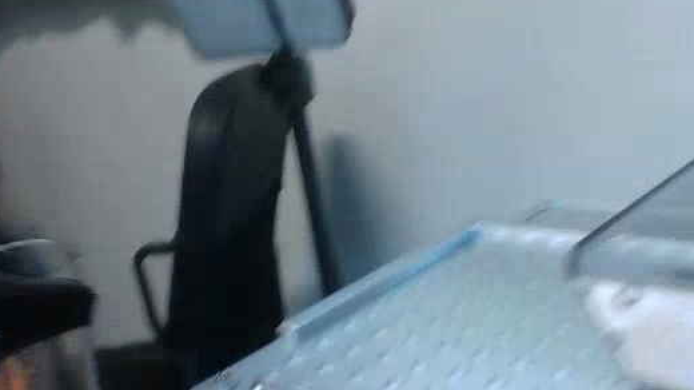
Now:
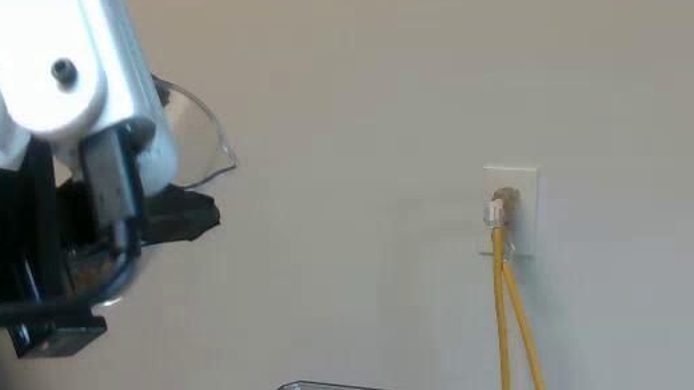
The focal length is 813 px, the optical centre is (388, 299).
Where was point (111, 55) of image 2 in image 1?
out of view
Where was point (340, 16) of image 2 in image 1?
out of view
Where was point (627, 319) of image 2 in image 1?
out of view
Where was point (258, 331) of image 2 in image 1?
[603, 137]
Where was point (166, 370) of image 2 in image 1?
[508, 184]
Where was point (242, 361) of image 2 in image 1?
[586, 170]
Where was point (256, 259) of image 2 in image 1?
[601, 58]
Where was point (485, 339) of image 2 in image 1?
out of view
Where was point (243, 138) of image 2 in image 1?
out of view
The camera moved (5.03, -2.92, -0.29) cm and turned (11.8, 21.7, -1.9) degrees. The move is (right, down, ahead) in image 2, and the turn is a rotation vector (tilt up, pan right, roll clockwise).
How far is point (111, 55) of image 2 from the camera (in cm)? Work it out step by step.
Match in image 1: out of view, so can't triangulate
Depth by eye ≈ 19.1 cm
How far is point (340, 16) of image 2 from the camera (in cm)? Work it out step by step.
Match in image 1: out of view, so can't triangulate
Depth by eye ≈ 115.8 cm
